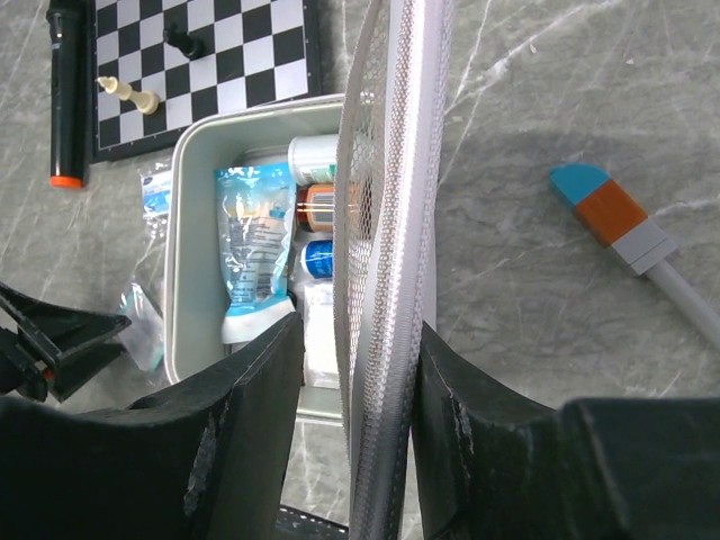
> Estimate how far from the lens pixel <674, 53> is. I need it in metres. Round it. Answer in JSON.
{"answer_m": 0.34}
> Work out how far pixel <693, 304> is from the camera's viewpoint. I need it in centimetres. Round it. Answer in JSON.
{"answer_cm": 32}
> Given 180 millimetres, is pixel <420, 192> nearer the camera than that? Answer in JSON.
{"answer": true}
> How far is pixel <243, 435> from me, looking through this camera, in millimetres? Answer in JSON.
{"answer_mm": 82}
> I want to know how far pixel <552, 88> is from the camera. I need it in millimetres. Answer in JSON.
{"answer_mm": 370}
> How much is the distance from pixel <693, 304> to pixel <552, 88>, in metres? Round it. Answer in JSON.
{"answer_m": 0.20}
